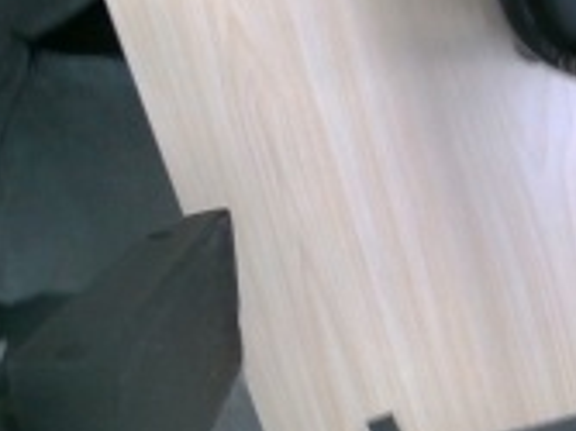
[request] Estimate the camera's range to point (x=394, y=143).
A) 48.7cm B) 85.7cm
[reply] A
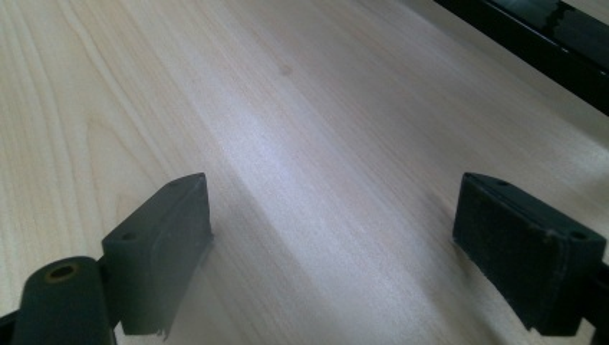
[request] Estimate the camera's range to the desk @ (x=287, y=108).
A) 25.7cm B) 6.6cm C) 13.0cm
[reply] C
